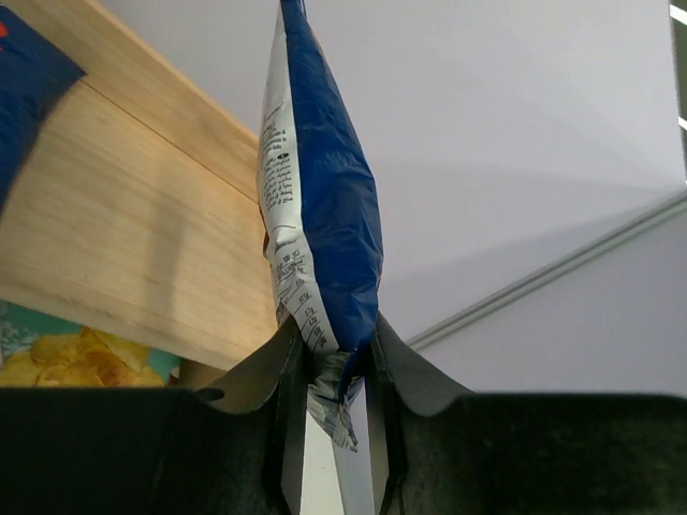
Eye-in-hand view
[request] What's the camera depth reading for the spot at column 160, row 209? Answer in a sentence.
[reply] The range from the camera to the spot at column 160, row 209 is 308 mm.
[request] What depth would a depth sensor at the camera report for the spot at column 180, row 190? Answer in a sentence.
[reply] The distance from the camera to the spot at column 180, row 190 comes out to 339 mm.
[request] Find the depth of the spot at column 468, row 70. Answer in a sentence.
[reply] The distance from the camera to the spot at column 468, row 70 comes out to 532 mm.
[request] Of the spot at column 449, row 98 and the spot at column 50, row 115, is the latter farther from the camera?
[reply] no
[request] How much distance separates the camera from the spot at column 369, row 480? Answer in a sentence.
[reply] The range from the camera to the spot at column 369, row 480 is 998 mm.
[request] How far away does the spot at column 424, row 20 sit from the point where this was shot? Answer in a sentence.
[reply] The z-distance from the camera to the spot at column 424, row 20 is 474 mm.
